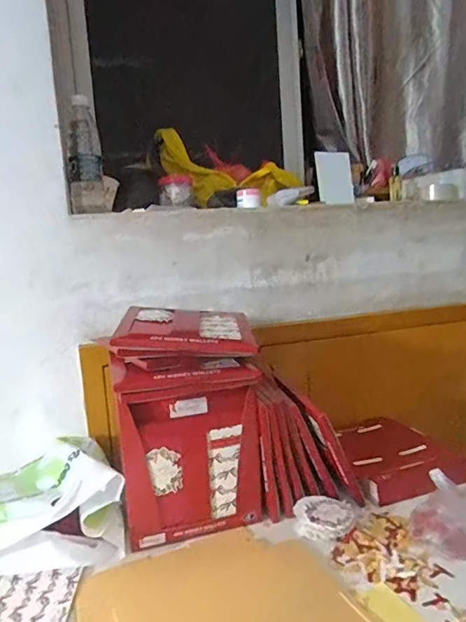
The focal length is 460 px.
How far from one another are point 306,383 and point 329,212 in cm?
40.1

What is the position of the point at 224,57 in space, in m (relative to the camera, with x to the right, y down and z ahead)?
(-0.032, -0.919, 1.675)

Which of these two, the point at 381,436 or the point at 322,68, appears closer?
the point at 381,436

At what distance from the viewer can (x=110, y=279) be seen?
2.921ft

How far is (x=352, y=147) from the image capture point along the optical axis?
1.630m

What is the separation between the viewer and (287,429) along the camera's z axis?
722 millimetres

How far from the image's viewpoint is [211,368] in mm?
659

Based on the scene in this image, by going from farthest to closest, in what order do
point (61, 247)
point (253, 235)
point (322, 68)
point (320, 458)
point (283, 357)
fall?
point (322, 68)
point (283, 357)
point (253, 235)
point (61, 247)
point (320, 458)

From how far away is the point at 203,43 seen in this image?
1.670 m

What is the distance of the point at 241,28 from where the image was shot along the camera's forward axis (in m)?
1.617

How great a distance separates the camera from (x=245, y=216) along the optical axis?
0.959 m

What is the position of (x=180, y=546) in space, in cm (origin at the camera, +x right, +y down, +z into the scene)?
(-7.9, 34.9, 68.8)

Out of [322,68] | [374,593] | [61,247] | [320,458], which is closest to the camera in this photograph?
[374,593]

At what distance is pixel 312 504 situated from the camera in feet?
2.331

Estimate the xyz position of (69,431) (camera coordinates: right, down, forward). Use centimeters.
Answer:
(-31.6, 23.2, 89.5)

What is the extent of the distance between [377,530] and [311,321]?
45.8 centimetres

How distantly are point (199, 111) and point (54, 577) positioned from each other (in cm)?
164.0

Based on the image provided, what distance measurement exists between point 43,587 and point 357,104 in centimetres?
160.3

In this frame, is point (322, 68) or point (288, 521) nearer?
point (288, 521)

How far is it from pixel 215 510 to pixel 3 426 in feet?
1.496

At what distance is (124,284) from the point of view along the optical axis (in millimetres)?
900

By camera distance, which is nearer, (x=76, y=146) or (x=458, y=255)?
(x=76, y=146)

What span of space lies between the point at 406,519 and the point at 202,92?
5.246 ft
